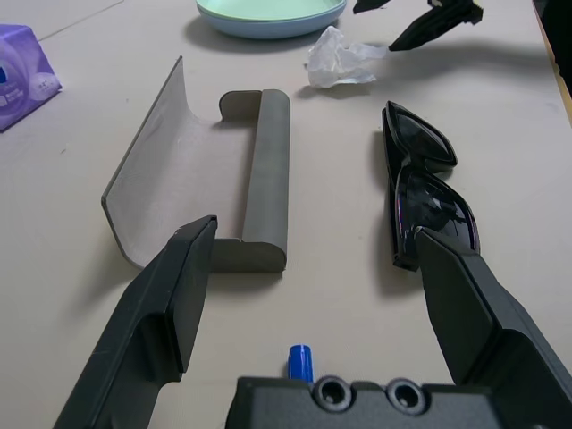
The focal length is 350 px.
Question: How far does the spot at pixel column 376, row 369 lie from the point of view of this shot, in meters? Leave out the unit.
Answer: 0.157

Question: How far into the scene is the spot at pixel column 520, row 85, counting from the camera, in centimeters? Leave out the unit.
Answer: 32.5

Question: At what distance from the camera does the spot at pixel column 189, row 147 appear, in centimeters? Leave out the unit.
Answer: 27.2

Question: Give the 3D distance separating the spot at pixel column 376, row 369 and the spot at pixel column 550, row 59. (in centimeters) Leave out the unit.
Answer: 38.1

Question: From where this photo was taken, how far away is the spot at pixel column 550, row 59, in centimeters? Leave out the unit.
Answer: 35.6

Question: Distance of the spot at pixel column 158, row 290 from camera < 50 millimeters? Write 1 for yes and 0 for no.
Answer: 0

